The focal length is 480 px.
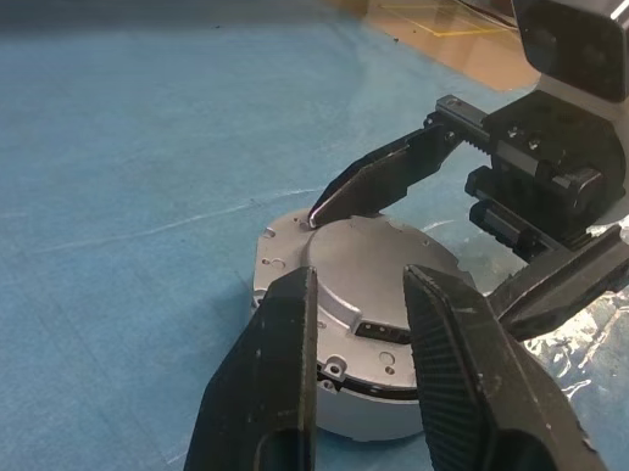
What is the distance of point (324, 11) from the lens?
653mm

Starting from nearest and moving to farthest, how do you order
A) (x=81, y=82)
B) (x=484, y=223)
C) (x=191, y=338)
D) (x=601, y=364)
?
(x=191, y=338) < (x=484, y=223) < (x=601, y=364) < (x=81, y=82)

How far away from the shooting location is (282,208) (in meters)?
0.273

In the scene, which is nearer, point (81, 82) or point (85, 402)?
point (85, 402)

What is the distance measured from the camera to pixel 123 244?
22.4 centimetres

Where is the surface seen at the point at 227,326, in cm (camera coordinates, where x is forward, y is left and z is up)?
(20.0, 3.6, -3.8)

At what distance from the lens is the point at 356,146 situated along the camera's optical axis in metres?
0.356

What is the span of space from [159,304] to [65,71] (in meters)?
0.242

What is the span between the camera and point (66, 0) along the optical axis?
463 mm

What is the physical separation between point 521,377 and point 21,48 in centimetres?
42.4

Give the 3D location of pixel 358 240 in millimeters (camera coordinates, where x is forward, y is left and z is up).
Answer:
(188, -17, -2)

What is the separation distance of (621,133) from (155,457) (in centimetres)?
20.1

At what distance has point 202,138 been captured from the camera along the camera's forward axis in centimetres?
31.7

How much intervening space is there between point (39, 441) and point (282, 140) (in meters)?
0.240

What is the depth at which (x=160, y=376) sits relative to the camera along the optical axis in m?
0.175

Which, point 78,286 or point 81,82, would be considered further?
point 81,82

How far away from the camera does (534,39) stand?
0.167 meters

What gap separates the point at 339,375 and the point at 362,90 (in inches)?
14.02

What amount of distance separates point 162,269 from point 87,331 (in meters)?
0.044

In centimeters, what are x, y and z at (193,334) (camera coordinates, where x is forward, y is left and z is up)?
(19.3, 4.9, -4.0)

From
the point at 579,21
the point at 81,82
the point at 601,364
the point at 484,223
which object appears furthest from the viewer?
the point at 81,82

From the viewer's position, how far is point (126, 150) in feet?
0.936
